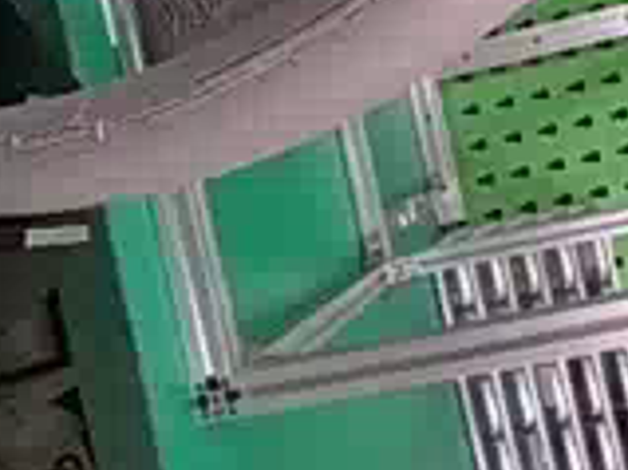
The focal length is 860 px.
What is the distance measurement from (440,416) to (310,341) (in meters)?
0.486

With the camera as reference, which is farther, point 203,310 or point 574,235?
point 574,235

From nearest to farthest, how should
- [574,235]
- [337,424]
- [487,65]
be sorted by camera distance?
[337,424], [574,235], [487,65]

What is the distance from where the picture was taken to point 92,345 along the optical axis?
0.380 meters

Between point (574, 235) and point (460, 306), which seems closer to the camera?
point (574, 235)

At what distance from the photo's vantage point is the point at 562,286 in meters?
1.019

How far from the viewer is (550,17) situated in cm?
113.5

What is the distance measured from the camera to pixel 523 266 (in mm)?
1029

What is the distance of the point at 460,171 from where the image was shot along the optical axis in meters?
1.196

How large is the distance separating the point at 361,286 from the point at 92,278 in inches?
12.38

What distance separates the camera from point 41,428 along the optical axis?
1.102 m

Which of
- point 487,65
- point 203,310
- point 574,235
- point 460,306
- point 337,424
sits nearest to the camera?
point 203,310

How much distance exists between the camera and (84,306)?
1.246 feet

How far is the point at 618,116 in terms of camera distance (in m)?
1.126

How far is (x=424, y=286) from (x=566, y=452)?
27.3 centimetres

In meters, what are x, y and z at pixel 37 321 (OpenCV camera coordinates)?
(-0.412, 0.129, 1.378)

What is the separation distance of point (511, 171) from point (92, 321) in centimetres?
88.7

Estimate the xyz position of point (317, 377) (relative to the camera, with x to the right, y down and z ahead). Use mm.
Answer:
(4, 65, 402)

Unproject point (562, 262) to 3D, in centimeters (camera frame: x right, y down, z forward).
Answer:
(30.4, 3.4, 101.4)

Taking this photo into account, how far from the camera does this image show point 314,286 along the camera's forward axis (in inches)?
24.28

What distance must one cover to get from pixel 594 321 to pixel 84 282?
218mm

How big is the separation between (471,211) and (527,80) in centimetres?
20.0
